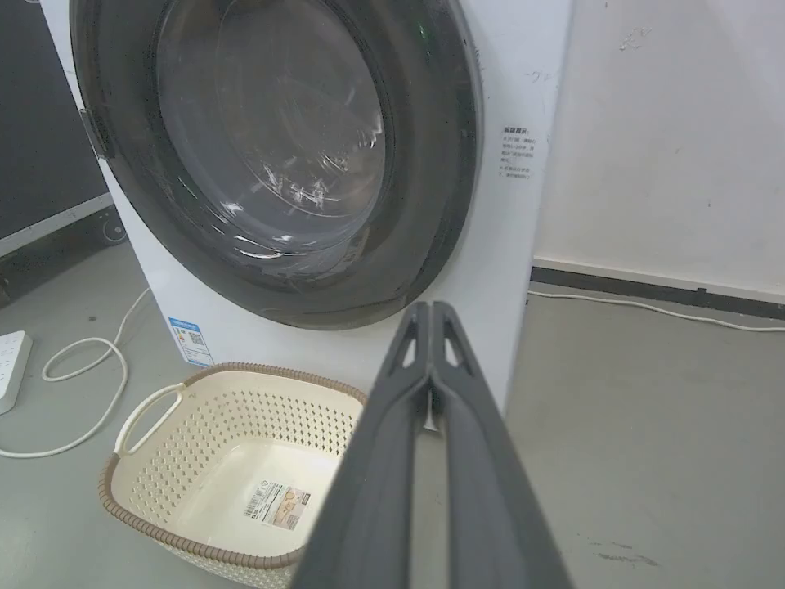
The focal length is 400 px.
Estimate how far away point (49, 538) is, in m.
0.528
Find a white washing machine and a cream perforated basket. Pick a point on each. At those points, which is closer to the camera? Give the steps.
White washing machine: pixel (319, 129), depth ≈ 45.5 cm
Cream perforated basket: pixel (217, 483), depth ≈ 59.4 cm
Comparison: 45.5 < 59.4
Closer: white washing machine
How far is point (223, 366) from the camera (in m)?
0.588
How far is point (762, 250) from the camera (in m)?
0.834
